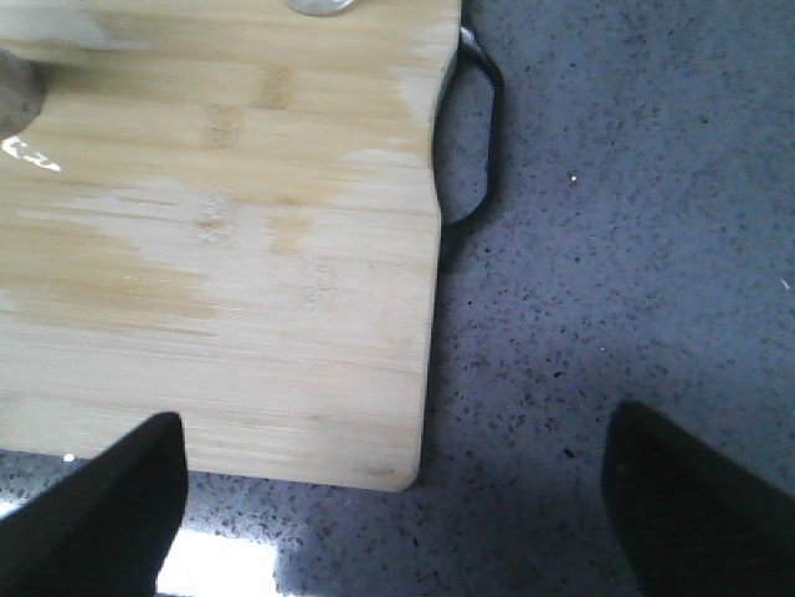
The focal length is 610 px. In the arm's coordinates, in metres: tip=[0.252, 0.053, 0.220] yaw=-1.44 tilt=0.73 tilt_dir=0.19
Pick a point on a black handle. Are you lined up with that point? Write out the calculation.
Black handle: at (470, 50)
Where the gripper would land if lowered straight down: (420, 477)
Gap right in the image: about 0.028 m
Gap up in the image: about 0.172 m
Image right, in the arm's axes = (cos(yaw), sin(yaw)) = (cos(-1.44), sin(-1.44)) = (0.130, -0.991)
Image up, in the arm's axes = (-sin(yaw), cos(yaw)) = (0.991, 0.130)
Move = gap right * image right + gap up * image up = 0.028 * (0.130, -0.991) + 0.172 * (0.991, 0.130) = (0.174, -0.005) m
New position = tip + move = (0.252, 0.053) + (0.174, -0.005) = (0.426, 0.048) m
Distance to move = sqrt(0.174^2 + (-0.005)^2) = 0.174 m
Lined up (within 0.02 m)? 0.174 >= 0.02, so no
